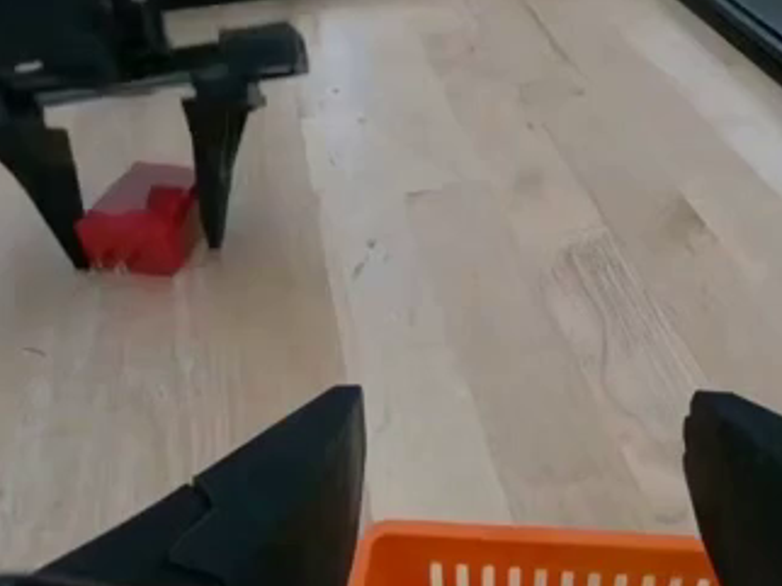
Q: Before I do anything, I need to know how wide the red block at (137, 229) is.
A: 5.0 centimetres.
